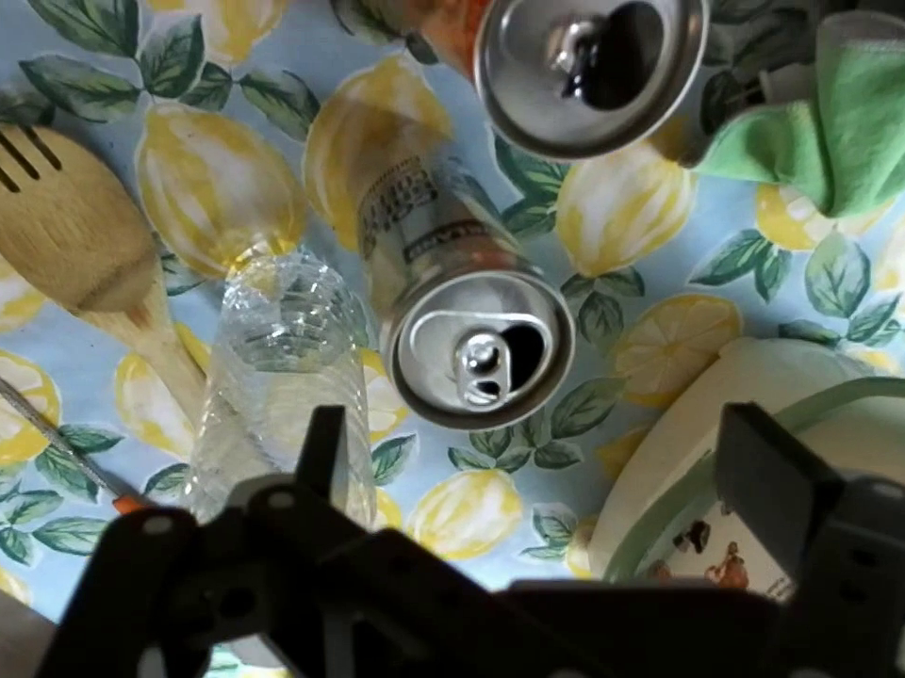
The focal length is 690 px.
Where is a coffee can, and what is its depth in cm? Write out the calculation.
Location: (475, 316)
Edges: (382, 347), (517, 244)
Size in the image = sqrt((517 - 382)^2 + (347 - 244)^2) = 170 px
Physical size ≈ 4.8 cm
Depth = focal length * physical size / size in the image = 690 * 4.8 / 170 = 19.5 cm
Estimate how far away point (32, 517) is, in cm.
40.3
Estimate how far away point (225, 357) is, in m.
0.277
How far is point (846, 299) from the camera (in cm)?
40.0
